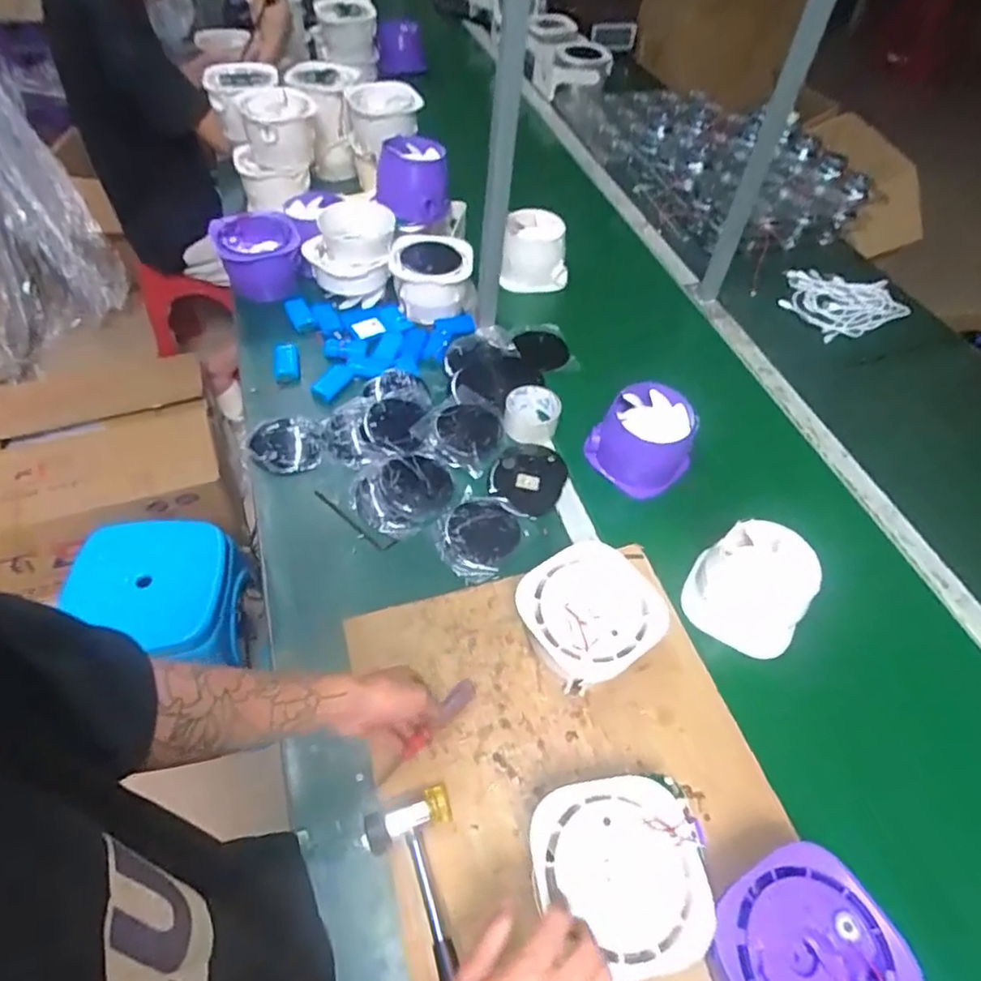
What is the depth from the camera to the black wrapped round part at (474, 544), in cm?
83.8
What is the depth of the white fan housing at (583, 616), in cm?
70.6
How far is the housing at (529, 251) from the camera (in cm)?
123.3
